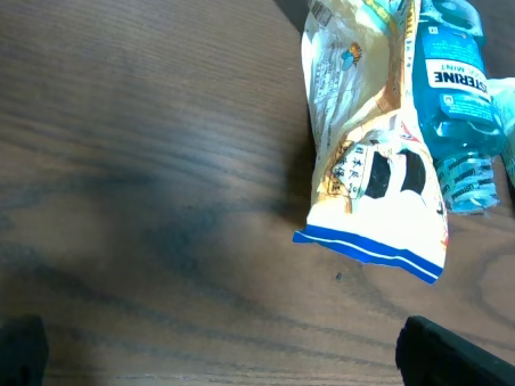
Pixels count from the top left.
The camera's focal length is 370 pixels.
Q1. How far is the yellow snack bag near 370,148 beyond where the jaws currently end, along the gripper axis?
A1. I'd say 8.9 centimeters.

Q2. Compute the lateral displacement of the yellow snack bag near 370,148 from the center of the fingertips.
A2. 6.8 centimeters to the right, more or less.

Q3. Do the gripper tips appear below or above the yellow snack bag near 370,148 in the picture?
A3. In the picture, the gripper tips are below the yellow snack bag near 370,148.

